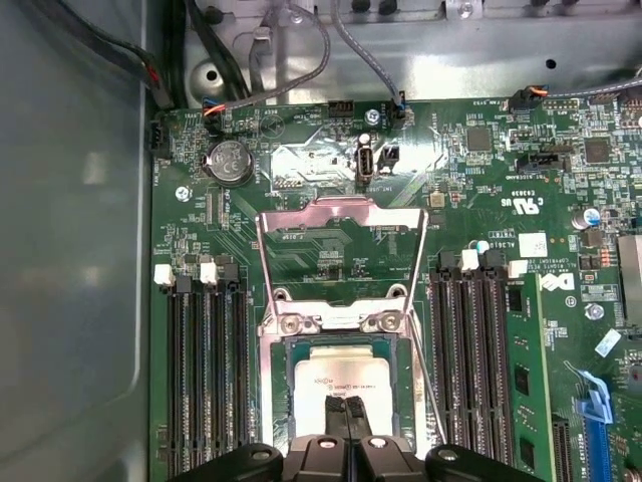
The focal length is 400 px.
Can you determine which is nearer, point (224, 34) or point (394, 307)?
point (394, 307)

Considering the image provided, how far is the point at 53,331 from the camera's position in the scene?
5.00 inches

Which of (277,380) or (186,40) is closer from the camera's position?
(277,380)

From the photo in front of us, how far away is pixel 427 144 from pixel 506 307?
86mm

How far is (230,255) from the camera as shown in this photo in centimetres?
19.1

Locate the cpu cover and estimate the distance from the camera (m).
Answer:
(335, 314), 0.182 m

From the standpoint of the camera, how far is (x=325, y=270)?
7.49 inches

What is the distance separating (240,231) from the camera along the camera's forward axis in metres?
0.193

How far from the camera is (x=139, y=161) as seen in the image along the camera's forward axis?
0.190 metres

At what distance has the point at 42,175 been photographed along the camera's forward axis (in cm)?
12.4

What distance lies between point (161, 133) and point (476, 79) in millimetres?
167

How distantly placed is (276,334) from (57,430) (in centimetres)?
8.8

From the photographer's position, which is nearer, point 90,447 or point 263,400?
point 90,447

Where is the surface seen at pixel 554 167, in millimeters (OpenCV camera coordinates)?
(113, -38, 191)

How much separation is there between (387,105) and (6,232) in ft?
0.541

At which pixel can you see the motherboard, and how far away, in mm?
(483, 161), 195 mm

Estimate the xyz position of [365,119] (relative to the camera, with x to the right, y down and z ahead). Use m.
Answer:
(0.022, -0.063, 0.198)

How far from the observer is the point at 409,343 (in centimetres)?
18.4

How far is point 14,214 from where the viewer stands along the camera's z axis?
11.2 cm
